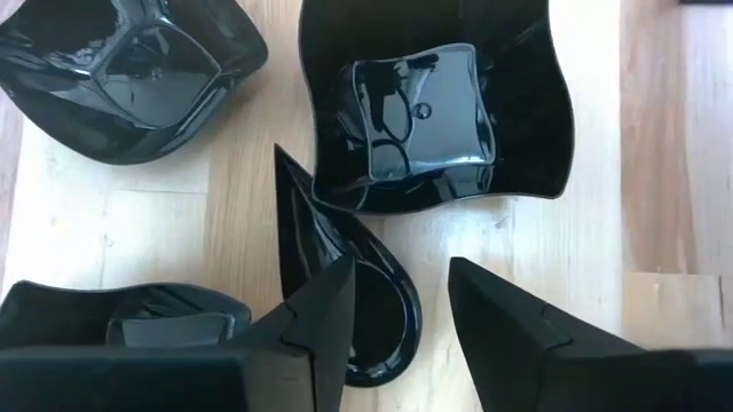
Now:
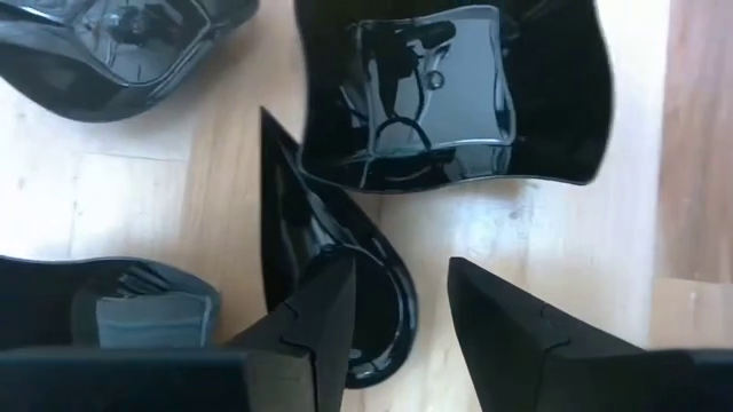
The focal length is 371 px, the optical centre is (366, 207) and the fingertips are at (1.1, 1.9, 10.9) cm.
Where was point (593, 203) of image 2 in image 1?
[566, 209]
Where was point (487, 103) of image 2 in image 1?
[470, 129]
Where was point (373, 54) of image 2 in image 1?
[365, 88]
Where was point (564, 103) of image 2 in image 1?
[535, 130]
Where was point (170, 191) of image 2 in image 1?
[192, 220]
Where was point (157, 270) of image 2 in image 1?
[181, 294]
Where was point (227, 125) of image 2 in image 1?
[240, 160]
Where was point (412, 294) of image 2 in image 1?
[416, 300]
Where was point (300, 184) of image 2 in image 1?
[314, 211]
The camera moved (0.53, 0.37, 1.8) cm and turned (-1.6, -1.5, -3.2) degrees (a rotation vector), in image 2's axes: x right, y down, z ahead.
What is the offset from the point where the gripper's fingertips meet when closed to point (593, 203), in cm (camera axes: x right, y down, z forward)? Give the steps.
Same point in image 1: (566, 209)
Lens distortion: small
Without the rotation = (566, 209) rotated by (1.6, 1.5, 3.2) degrees = (579, 210)
Parallax in x = 579 − 593 = -14 px
Pixels from centre = 579 − 366 = 213 px
Depth = (focal length × move right − pixels from centre × move ahead) ÷ parallax = (371 × 0.53 − 213 × 1.8) ÷ (-14) = (196.63 − 383.4) ÷ (-14) = -186.77 ÷ (-14) = 13.3 cm
Right of the camera = (x − centre x) × depth ÷ focal length = (593 − 366) × 13.3 ÷ 371 = 8.1 cm
Down from the camera = (y − centre y) × depth ÷ focal length = (203 − 207) × 13.3 ÷ 371 = -0.1 cm
From the fingertips = (right, down, depth) − fingertips = (8.1, -0.1, 13.3) − (1.1, 1.9, 10.9) = (7.0, -2.0, 2.4) cm
Between the fingers? no
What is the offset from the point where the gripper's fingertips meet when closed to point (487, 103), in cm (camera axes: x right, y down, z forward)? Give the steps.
Same point in image 1: (470, 129)
Lens distortion: small
Without the rotation = (470, 129) rotated by (1.6, 1.5, 3.2) degrees = (486, 124)
Parallax in y = 124 − 103 = 21 px
Pixels from centre = 124 − 207 = -83 px
Depth = (focal length × move down − pixels from centre × move ahead) ÷ parallax = (371 × 0.37 − (-83) × 1.8) ÷ 21 = (137.27 − (-149.4)) ÷ 21 = 286.67 ÷ 21 = 13.7 cm
Right of the camera = (x − centre x) × depth ÷ focal length = (487 − 366) × 13.7 ÷ 371 = 4.5 cm
Down from the camera = (y − centre y) × depth ÷ focal length = (103 − 207) × 13.7 ÷ 371 = -3.8 cm
From the fingertips = (right, down, depth) − fingertips = (4.5, -3.8, 13.7) − (1.1, 1.9, 10.9) = (3.4, -5.7, 2.8) cm
Between the fingers? no
